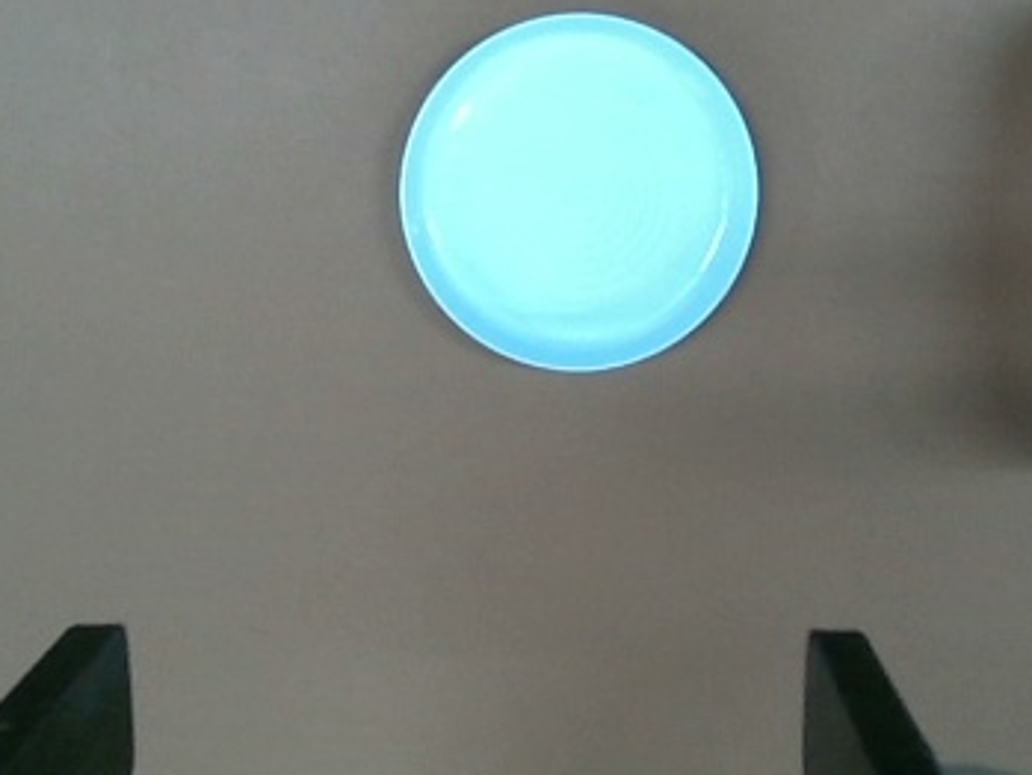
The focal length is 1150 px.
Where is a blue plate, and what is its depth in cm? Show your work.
Location: (578, 187)
Opposite edges: (578, 13), (578, 371)
Size in the image = 371 - 13 = 358 px
True size ~ 18.7 cm
Distance from the camera = focal length * true size / size in the image = 1150 * 18.7 / 358 = 60.1 cm
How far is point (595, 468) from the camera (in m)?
0.63
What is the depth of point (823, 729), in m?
0.14
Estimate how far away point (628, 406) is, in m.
0.63
